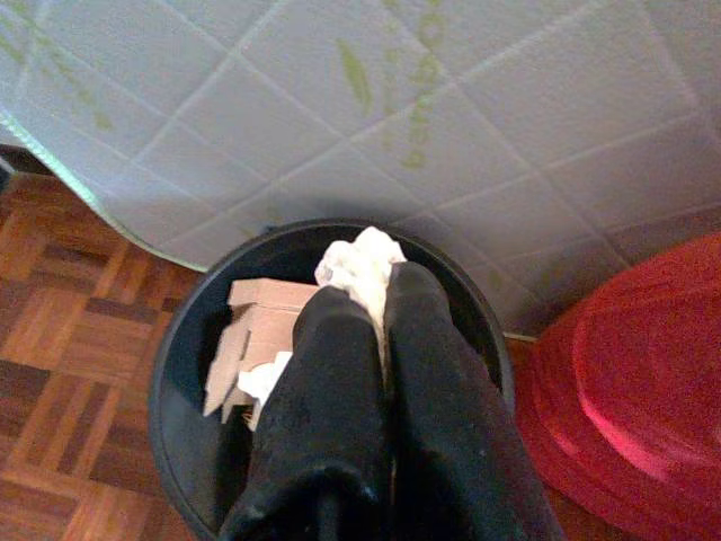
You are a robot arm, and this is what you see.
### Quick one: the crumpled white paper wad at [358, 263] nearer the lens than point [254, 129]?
Yes

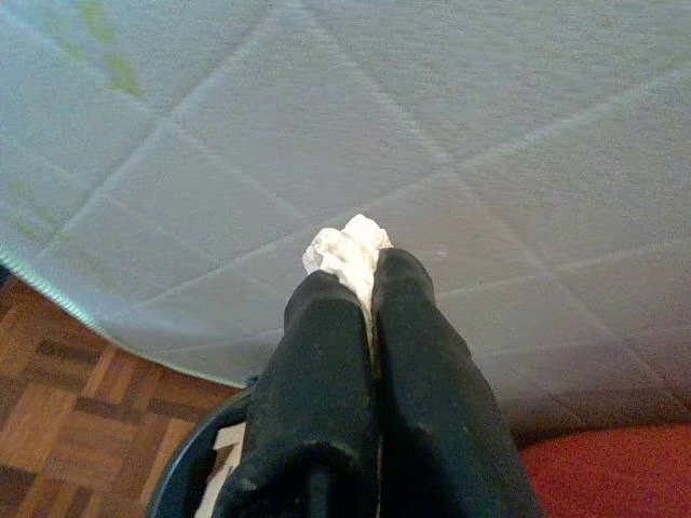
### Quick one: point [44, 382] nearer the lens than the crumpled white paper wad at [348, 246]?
No

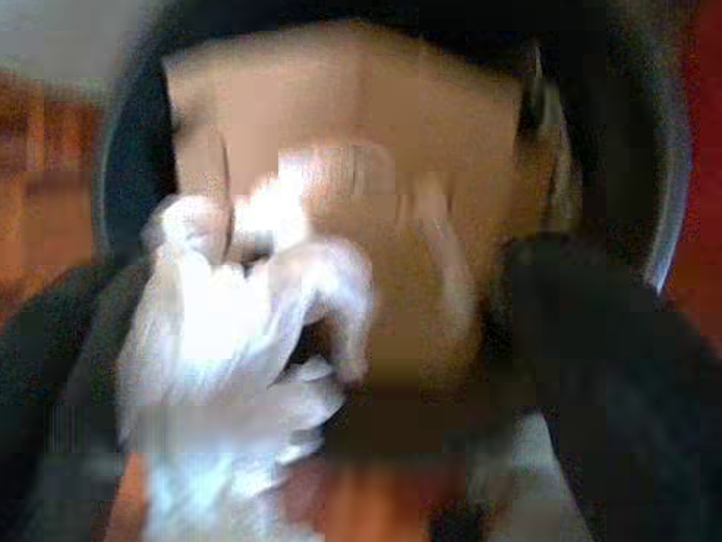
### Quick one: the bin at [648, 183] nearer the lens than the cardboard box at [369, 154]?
Yes

